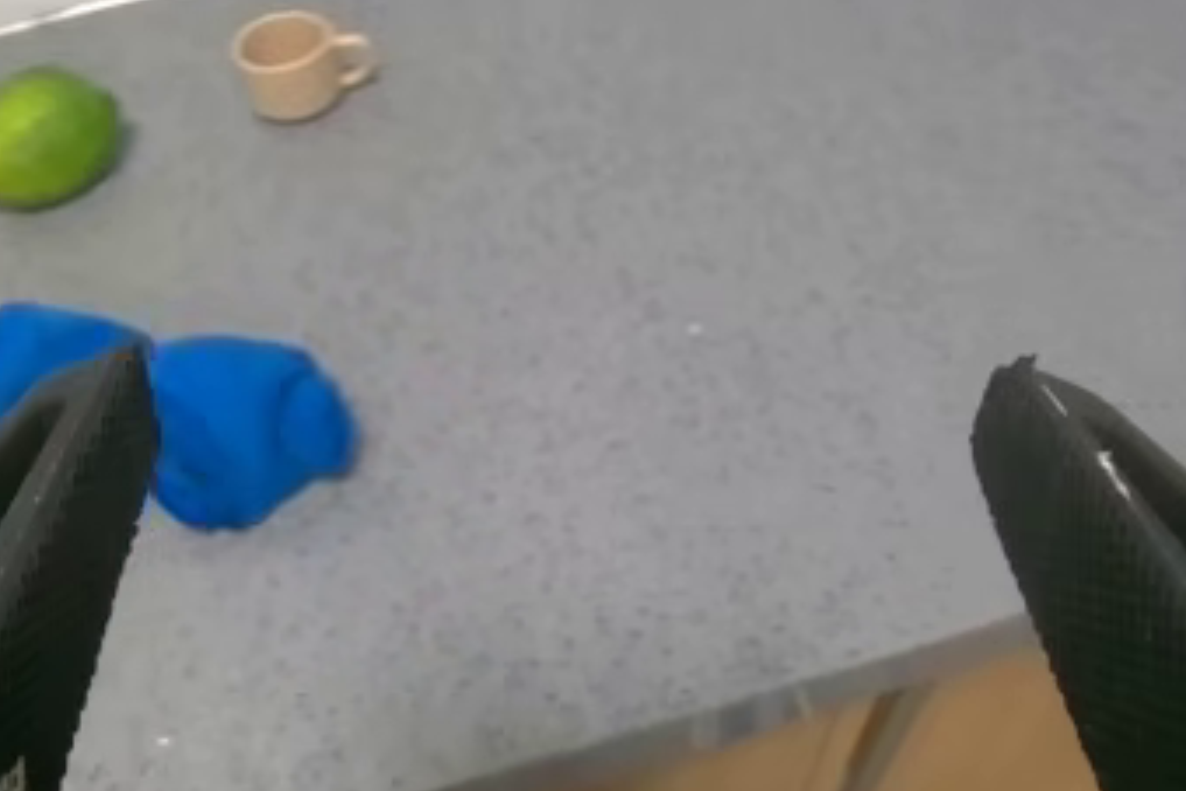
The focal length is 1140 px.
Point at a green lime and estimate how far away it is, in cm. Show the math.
Position in the image: (47, 117)
Edge pixels: (43, 68), (43, 208)
Apparent span = 208 - 68 = 140 px
True span ~ 7.2 cm
Depth = focal length * true span / apparent span = 1140 * 7.2 / 140 = 58.6 cm
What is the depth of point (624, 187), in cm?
58.1
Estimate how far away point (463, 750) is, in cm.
41.7
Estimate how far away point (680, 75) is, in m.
0.627
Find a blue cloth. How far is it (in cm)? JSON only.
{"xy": [257, 425], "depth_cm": 46.0}
